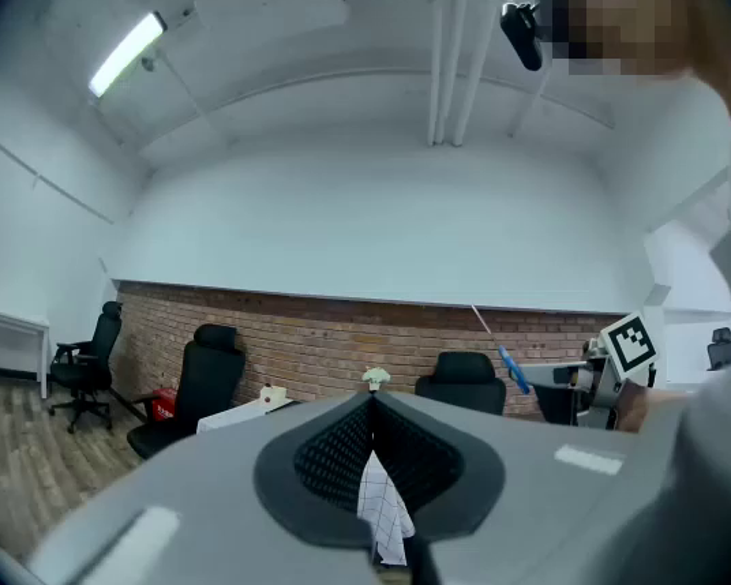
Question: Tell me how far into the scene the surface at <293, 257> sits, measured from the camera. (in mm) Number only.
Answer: 1311

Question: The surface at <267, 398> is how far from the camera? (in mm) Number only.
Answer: 982

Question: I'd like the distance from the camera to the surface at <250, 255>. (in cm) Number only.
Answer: 136.7

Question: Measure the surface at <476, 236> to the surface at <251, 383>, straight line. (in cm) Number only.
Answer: 178.9

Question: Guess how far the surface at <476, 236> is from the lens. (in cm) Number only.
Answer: 118.4

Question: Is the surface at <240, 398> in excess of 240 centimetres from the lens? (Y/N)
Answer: N

